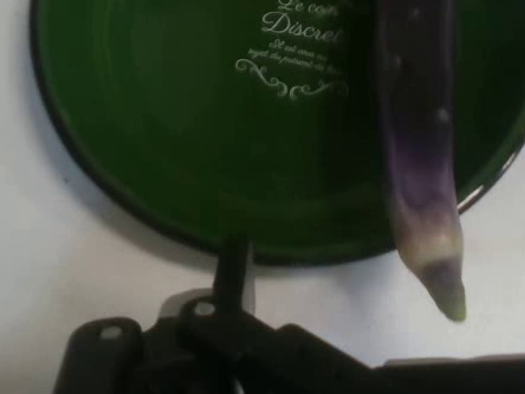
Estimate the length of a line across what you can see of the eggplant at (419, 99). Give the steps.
Real span ≈ 2.7 cm
Edge pixels: (378, 101), (452, 99)
Span in pixels = √((452 − 378)² + (101 − 99)²) = 74 px
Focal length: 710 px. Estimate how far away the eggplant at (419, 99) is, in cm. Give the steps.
Depth = focal length × real span ÷ span in pixels = 710 × 2.7 ÷ 74 = 25.9 cm
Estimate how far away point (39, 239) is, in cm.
30.3
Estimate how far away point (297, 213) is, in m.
0.297
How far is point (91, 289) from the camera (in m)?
0.297
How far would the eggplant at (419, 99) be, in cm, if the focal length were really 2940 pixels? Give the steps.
Depth = focal length × real span ÷ span in pixels = 2940 × 2.7 ÷ 74 = 107.3 cm
